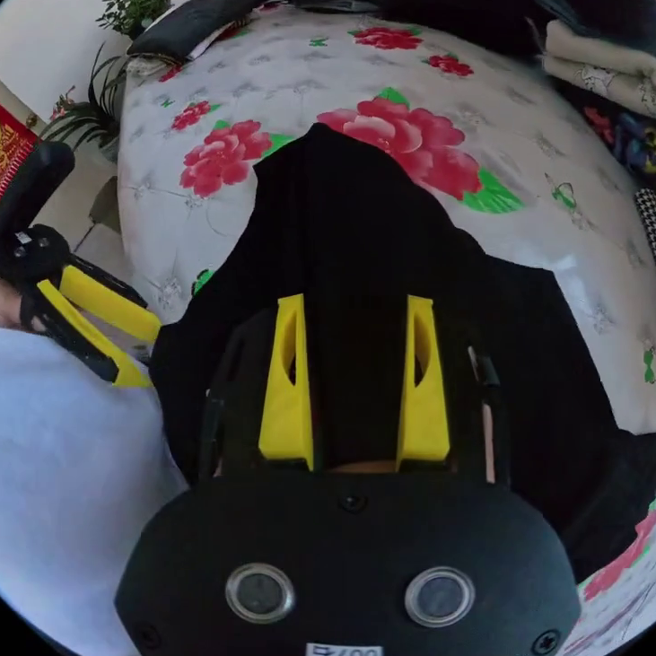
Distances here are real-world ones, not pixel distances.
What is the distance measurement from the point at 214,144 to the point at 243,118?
6.0cm

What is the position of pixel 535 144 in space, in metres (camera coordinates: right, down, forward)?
(0.281, -0.242, 0.209)

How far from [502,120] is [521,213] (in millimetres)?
172

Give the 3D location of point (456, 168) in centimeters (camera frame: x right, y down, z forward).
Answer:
(13.9, -17.2, 21.7)

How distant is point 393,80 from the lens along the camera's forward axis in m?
0.25

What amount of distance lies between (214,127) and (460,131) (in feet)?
1.15

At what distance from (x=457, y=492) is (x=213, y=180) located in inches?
13.82

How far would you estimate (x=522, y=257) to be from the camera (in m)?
0.19

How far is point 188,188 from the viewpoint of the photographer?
265 mm

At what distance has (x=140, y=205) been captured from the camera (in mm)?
276

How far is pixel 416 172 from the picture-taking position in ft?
0.73

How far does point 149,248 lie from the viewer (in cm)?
25.9

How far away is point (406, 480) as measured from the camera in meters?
0.05

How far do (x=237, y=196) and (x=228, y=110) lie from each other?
8.04 inches

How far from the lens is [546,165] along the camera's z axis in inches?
7.98

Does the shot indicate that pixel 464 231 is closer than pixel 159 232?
Yes

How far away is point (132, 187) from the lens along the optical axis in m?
0.29

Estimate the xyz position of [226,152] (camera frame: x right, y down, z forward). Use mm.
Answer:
(-139, -228, 268)

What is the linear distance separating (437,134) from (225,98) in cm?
35.9

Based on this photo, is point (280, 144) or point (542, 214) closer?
point (542, 214)
